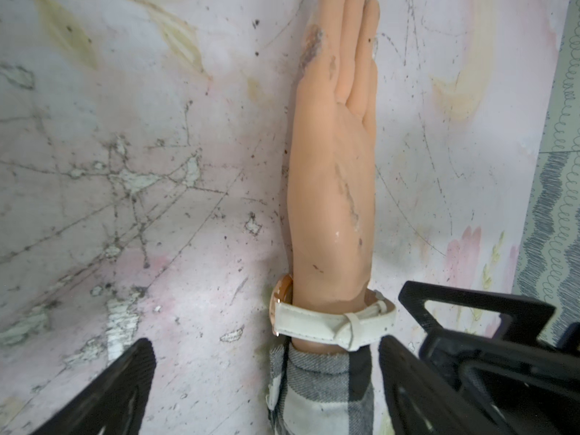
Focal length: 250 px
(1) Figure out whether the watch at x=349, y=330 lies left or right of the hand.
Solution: Right
